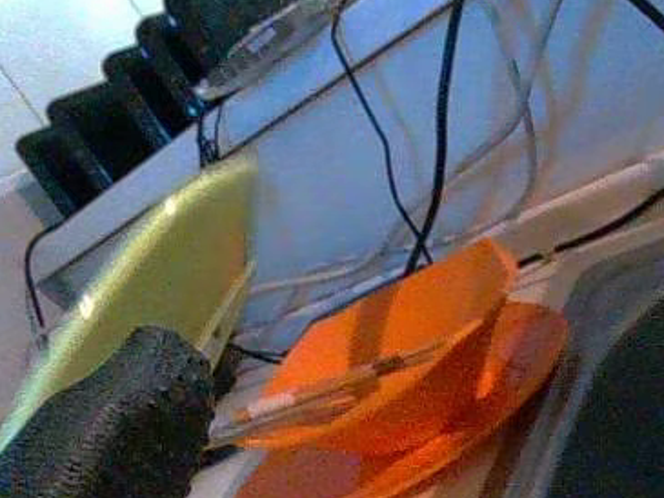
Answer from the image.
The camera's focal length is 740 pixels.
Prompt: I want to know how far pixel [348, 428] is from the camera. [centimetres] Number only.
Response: 35.4

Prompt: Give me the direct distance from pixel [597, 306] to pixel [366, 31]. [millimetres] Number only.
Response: 252

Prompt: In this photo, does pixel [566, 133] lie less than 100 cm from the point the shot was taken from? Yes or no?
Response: Yes.

